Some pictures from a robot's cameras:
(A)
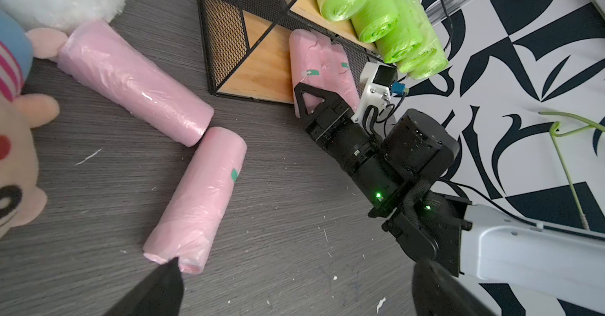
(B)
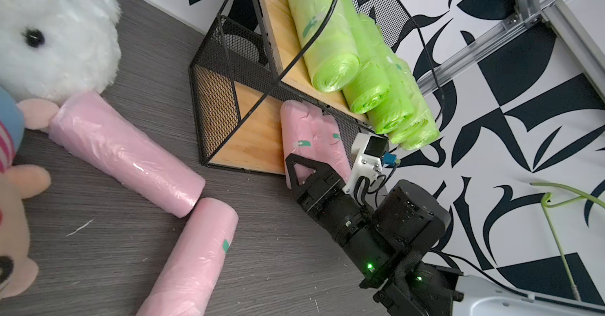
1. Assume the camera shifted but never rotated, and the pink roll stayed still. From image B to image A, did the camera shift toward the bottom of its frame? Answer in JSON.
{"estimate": "yes"}
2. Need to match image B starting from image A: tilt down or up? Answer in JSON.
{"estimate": "up"}
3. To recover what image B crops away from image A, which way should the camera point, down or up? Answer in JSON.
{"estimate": "down"}
